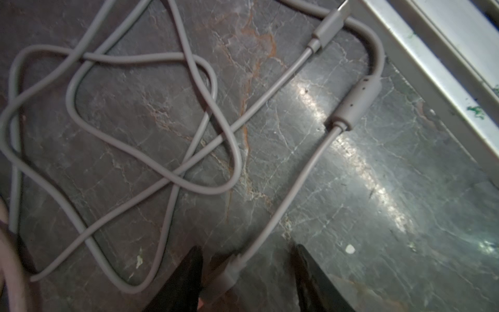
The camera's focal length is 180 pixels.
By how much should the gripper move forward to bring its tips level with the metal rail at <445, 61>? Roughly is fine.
0.04 m.
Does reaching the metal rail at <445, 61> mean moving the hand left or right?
Right.
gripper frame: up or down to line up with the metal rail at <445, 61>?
Up.
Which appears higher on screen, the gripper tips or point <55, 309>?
The gripper tips.
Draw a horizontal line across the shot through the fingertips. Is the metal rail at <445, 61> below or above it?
Above.
